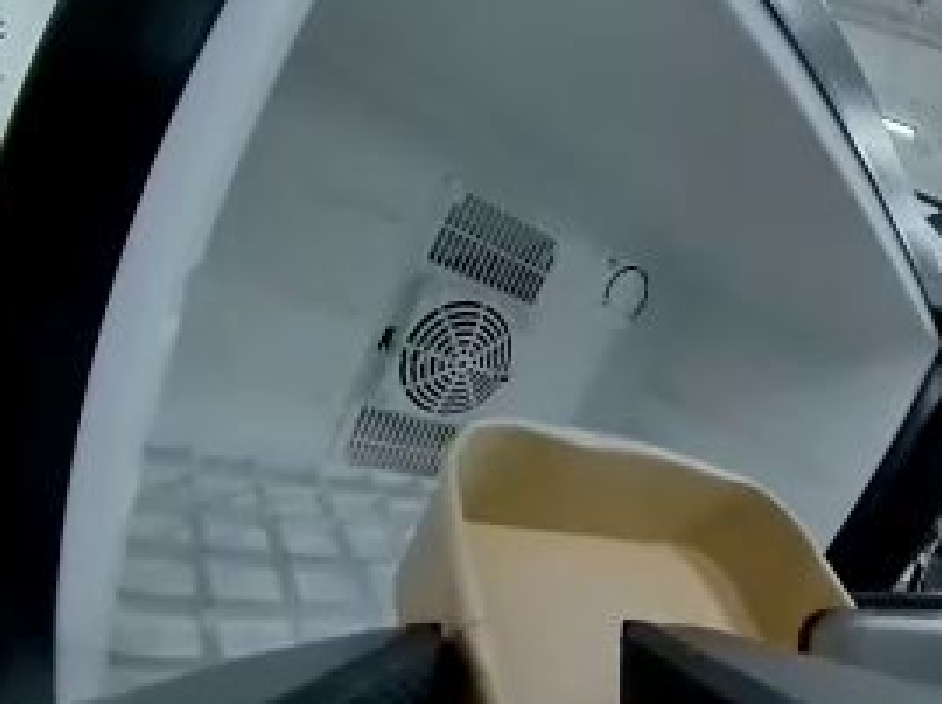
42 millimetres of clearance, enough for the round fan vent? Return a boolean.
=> False
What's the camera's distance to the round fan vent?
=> 335 millimetres.
